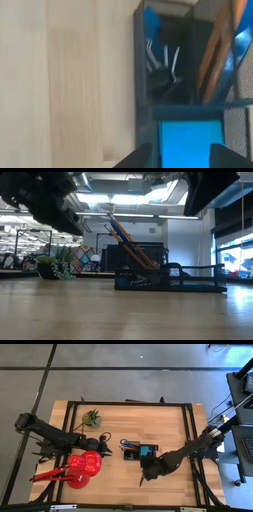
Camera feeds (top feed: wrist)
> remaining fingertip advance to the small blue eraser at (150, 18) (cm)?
16.0 cm from the fingertips.
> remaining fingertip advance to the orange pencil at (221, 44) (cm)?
11.8 cm from the fingertips.
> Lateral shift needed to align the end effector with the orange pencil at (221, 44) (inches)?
About 1.6 in right.
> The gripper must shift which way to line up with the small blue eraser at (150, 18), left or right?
The answer is left.
